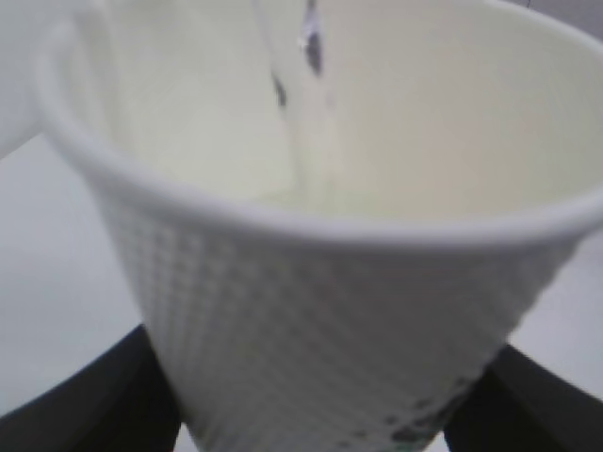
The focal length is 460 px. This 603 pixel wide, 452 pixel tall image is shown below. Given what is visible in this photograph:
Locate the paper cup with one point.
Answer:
[311, 312]

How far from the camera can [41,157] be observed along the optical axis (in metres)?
0.47

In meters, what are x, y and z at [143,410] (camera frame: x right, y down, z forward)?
(-0.029, 0.037, 0.087)

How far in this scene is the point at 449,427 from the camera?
102mm

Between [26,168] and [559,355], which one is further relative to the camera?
[26,168]

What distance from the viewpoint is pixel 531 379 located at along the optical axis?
8.0cm

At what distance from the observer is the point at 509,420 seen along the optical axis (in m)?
0.08

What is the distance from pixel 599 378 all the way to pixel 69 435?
0.29 metres

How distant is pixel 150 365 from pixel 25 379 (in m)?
0.23

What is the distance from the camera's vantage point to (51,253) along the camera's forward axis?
0.35 meters

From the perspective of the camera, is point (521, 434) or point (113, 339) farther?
point (113, 339)

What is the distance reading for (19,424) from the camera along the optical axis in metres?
0.07

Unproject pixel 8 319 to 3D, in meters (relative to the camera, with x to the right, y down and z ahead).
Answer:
(-0.189, 0.070, 0.301)

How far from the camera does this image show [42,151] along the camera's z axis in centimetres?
47.6

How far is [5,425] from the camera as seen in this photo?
0.07m

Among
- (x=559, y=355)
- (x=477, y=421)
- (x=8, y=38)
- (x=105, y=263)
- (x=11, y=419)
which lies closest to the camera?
(x=11, y=419)

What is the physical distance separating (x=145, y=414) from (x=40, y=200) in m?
0.38
